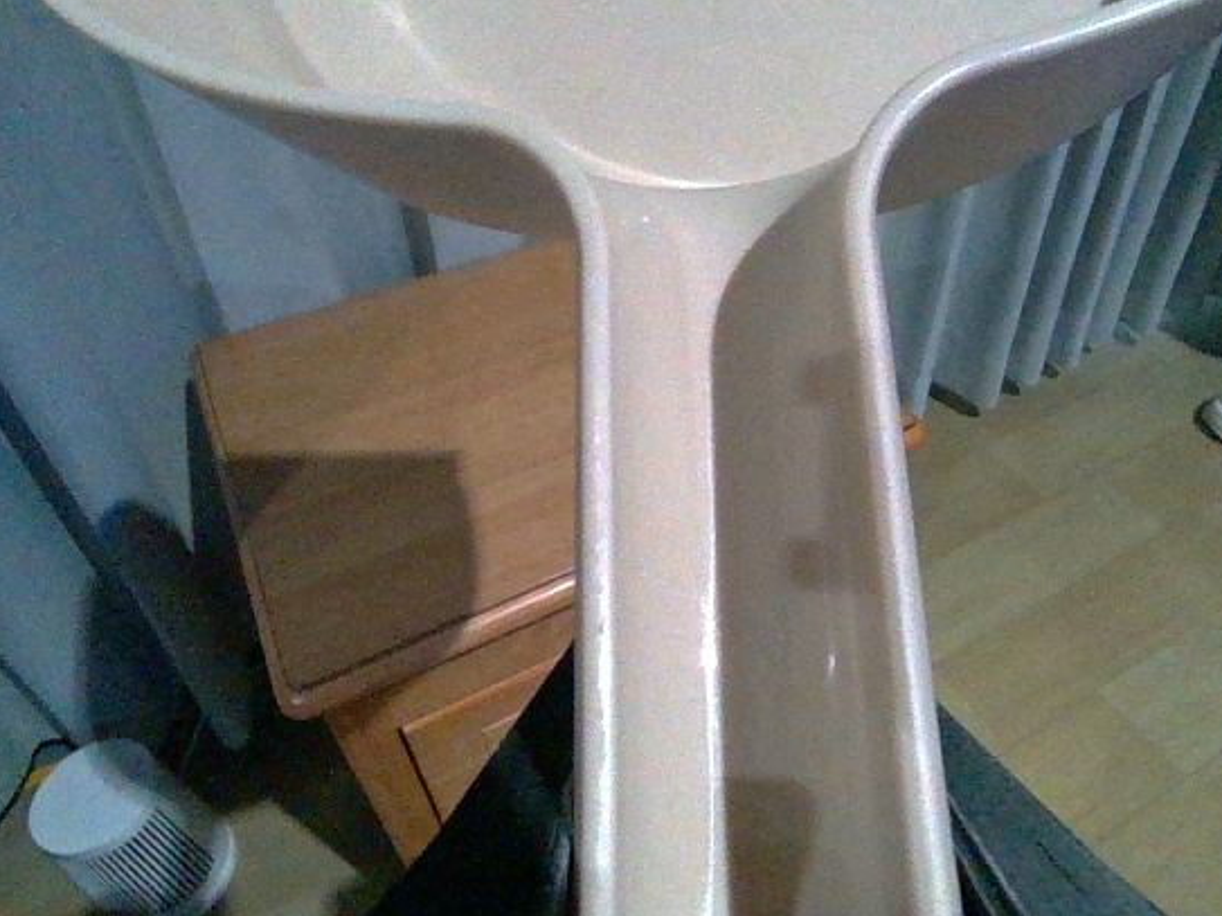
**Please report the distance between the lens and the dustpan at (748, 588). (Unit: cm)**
9.0 centimeters

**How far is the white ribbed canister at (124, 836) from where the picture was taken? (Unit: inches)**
30.9 inches

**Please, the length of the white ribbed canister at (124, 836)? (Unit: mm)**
209 millimeters

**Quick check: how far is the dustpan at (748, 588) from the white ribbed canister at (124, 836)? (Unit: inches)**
35.2 inches

